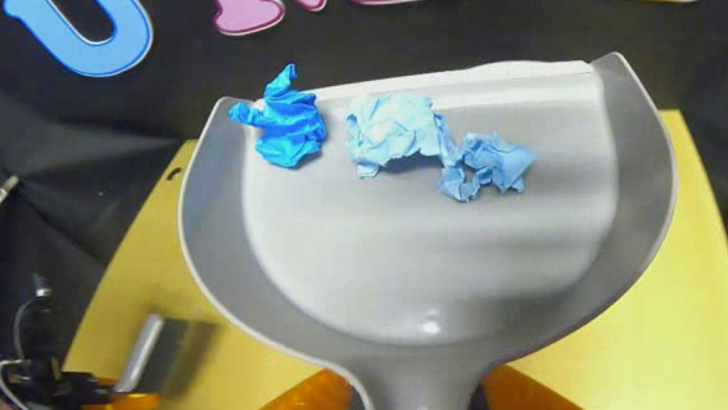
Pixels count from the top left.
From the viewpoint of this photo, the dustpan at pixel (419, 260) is 16.5 cm away.
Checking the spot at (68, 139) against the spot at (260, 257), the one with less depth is the spot at (260, 257).
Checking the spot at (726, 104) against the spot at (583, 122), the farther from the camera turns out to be the spot at (726, 104).
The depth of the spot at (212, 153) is 18.8 cm.
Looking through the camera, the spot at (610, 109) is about 15.7 cm away.
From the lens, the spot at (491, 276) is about 15.4 cm away.
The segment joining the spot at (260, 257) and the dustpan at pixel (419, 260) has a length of 7.1 cm.
